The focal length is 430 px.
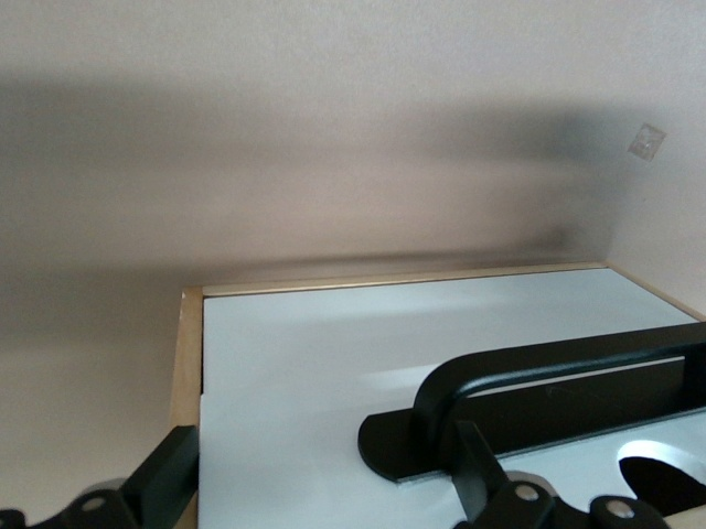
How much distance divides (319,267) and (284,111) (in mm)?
103

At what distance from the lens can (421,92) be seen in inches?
10.07

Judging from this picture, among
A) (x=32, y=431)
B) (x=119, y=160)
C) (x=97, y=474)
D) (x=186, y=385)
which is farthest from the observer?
(x=97, y=474)

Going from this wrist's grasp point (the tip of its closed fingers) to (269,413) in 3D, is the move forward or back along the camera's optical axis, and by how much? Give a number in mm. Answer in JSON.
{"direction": "forward", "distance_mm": 23}

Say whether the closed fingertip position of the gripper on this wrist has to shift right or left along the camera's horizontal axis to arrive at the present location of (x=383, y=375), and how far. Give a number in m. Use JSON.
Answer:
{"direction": "right", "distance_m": 0.024}

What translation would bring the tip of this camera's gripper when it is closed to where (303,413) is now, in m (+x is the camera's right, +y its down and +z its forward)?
(-0.013, 0.002, 0.024)

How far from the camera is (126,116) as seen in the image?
21.5 cm

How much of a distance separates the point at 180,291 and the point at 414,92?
0.621 feet

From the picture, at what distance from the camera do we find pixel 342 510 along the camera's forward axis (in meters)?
0.151

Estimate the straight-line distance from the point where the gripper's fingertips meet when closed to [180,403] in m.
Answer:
0.071

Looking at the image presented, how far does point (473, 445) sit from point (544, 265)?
26.0 cm

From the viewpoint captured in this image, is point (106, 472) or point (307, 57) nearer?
point (307, 57)

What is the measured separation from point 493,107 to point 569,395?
7.12 inches

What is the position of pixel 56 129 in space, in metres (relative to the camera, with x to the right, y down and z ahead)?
(-0.148, -0.069, 0.209)

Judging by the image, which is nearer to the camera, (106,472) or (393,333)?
(393,333)

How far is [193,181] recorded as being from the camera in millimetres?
241

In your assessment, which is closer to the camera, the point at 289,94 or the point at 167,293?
the point at 289,94

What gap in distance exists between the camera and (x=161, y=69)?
0.692 ft

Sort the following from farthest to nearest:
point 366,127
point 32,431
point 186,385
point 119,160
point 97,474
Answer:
point 97,474 > point 32,431 > point 366,127 > point 119,160 > point 186,385

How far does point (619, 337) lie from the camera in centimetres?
18.2

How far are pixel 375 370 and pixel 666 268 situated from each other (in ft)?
1.131

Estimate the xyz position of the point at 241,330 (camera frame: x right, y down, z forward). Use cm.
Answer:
(-6.4, 3.4, 23.9)

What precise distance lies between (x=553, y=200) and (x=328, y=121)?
18.7 cm

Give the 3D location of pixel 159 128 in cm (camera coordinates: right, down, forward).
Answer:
(-10.3, -7.4, 22.3)

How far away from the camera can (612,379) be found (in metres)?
0.207

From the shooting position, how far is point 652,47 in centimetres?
28.8

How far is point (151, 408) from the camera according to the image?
30.4cm
